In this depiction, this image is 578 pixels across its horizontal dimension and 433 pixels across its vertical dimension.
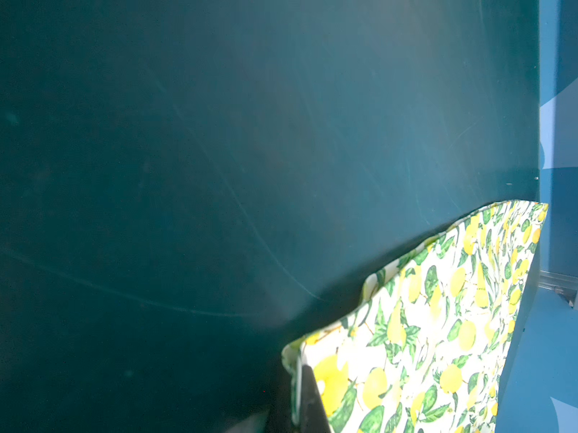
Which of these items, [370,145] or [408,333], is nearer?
[370,145]

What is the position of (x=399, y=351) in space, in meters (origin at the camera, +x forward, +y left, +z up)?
(0.128, -0.061, -0.070)

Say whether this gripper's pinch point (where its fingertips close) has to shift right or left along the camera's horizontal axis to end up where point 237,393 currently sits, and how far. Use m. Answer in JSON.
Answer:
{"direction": "left", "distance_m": 0.019}

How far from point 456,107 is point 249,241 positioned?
15.4cm

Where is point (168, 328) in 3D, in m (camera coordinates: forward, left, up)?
(0.063, 0.032, -0.028)

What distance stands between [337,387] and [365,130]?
101 millimetres

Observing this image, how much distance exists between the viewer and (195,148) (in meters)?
0.06

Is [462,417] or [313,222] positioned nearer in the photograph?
[313,222]

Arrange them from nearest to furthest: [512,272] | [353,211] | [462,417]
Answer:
[353,211] → [462,417] → [512,272]

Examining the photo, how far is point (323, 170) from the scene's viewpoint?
0.09 metres

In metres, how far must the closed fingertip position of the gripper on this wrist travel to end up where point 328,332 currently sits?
0.02

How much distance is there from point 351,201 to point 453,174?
4.23 inches

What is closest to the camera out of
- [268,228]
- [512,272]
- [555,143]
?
[268,228]

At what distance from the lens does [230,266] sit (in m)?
0.07

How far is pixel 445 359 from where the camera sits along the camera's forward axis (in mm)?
177

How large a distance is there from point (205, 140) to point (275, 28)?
0.04 m

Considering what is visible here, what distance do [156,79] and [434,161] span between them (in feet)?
0.47

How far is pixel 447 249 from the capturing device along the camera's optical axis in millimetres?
161

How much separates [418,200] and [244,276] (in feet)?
0.36

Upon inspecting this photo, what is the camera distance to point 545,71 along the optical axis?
27.4 centimetres

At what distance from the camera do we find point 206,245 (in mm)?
67

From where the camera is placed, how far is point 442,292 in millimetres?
162

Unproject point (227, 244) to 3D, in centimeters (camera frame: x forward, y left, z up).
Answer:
(7.0, 1.8, -0.8)

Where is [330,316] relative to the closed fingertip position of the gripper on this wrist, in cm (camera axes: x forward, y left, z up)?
(1.2, -1.6, 1.6)

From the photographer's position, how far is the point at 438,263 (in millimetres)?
154

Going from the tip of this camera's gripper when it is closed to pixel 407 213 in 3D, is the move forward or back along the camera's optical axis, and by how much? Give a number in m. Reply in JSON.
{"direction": "forward", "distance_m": 0.041}
